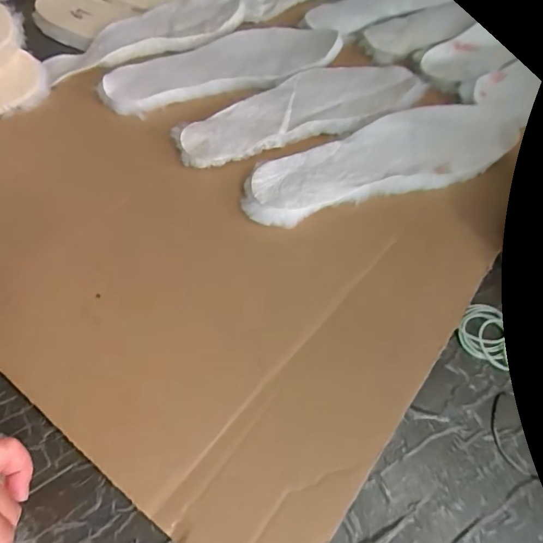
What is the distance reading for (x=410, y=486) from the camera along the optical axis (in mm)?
285

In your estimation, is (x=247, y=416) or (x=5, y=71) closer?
(x=247, y=416)

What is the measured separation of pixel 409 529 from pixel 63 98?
53.9cm

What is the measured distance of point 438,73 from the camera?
1.611 feet

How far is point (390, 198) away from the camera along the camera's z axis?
16.00 inches

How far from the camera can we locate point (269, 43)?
1.731ft

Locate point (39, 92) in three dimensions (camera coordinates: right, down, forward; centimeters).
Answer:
(-26.4, -20.3, 48.5)

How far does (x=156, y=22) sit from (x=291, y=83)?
22.5cm

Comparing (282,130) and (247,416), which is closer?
(247,416)

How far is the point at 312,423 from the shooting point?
300mm

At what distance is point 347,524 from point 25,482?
201 millimetres

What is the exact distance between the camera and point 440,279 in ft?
1.201

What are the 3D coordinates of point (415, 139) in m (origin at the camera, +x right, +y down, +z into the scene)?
(0.147, -0.136, 0.437)

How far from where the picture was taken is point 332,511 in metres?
0.269

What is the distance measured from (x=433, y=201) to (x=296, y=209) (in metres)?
0.136

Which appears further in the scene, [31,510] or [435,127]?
[435,127]

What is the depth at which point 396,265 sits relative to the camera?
0.373 metres

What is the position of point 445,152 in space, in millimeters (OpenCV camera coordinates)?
(171, -116, 417)

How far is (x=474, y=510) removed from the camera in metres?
0.278

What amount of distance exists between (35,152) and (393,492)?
48.3 cm

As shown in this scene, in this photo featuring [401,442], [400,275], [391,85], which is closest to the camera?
[401,442]

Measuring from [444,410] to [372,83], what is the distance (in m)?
0.364

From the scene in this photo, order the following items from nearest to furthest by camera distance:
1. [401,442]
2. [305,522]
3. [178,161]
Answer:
[305,522] < [401,442] < [178,161]
